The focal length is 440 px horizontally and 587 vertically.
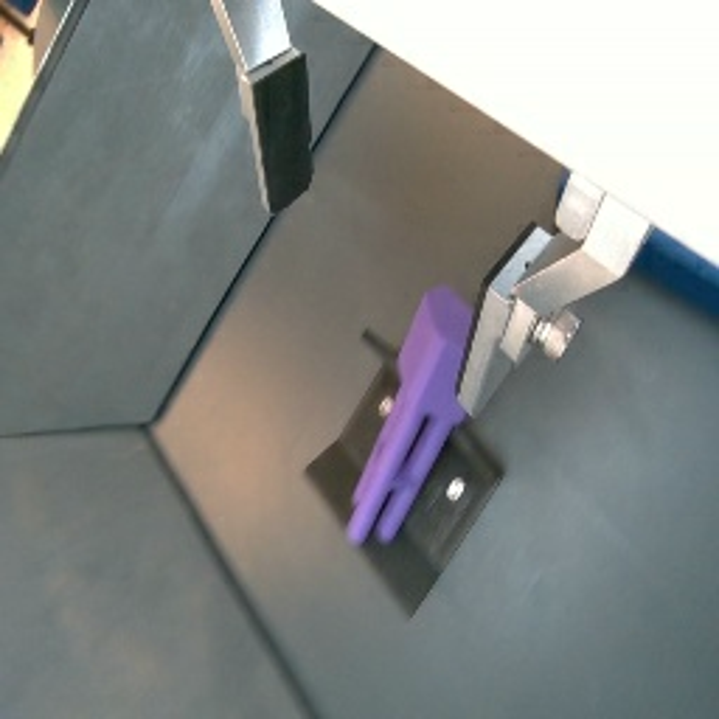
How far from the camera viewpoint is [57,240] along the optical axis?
40.8 cm

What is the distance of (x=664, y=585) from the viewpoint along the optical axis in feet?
0.976

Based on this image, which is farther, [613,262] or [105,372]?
[105,372]

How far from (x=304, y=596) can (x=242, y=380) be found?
16.6cm

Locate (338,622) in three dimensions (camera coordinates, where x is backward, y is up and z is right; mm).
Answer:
(-378, -170, -11)

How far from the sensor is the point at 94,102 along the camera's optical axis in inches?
15.21

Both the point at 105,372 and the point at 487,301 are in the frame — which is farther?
the point at 105,372

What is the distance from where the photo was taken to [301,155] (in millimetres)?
152

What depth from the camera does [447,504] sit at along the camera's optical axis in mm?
349

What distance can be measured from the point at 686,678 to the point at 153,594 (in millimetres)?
415

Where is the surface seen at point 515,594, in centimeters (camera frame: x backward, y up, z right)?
(-33.0, -13.3, 12.4)

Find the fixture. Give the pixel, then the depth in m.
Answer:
[425,529], 0.353 m

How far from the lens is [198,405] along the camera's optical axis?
18.02 inches

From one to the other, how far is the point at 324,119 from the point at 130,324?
0.814 ft

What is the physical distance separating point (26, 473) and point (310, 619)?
0.987ft

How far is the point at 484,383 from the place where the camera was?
0.127 metres

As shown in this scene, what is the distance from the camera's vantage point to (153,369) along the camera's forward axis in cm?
45.7

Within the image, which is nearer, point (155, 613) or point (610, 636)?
point (610, 636)
